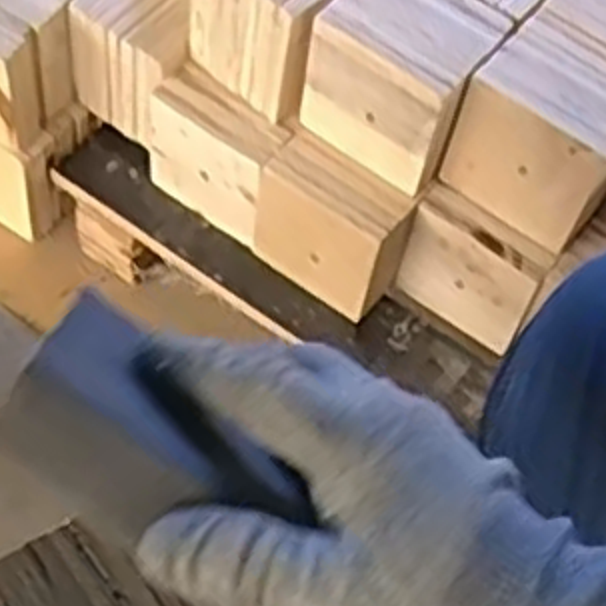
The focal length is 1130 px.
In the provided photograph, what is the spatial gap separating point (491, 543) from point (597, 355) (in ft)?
0.73

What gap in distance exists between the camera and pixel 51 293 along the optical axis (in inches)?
33.32

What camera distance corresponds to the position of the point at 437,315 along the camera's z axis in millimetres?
780

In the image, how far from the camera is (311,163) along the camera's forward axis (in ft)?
2.39

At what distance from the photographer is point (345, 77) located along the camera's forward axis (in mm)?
680

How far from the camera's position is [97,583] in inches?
14.91

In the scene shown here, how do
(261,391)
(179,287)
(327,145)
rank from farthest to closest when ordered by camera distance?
1. (179,287)
2. (327,145)
3. (261,391)

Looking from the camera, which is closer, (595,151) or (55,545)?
(55,545)

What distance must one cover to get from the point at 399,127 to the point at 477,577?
403mm

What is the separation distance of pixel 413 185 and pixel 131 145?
0.23m

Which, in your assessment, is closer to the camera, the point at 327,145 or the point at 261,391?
the point at 261,391

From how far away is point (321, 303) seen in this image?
77.4cm

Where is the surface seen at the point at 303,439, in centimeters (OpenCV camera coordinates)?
(0.0, 4.2, 35.0)

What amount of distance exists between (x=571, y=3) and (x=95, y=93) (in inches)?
12.92

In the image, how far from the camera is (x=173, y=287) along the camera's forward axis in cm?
83.0

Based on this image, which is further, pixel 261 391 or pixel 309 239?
pixel 309 239

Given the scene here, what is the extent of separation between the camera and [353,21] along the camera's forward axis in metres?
0.67

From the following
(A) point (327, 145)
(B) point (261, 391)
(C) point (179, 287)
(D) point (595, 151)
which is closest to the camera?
(B) point (261, 391)

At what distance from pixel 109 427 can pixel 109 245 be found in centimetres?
50.2

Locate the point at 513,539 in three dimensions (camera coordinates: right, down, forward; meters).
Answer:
(0.063, 0.070, 0.331)

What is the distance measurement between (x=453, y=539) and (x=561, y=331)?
0.793 ft

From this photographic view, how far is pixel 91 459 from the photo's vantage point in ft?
1.14

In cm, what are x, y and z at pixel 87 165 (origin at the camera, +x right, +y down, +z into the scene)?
(-15.5, -9.8, 82.5)
